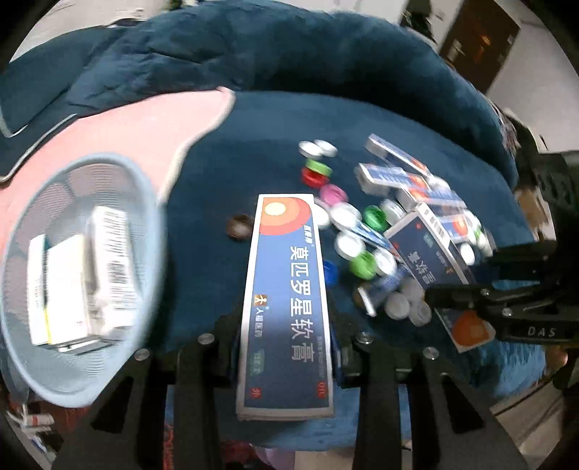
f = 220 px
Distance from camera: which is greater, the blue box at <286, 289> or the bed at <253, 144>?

The bed

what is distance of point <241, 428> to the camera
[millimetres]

155 millimetres

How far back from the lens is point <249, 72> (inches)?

17.5 inches

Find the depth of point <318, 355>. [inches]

3.2 inches

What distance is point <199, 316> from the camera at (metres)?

0.201 metres

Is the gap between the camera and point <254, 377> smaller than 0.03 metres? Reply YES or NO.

NO

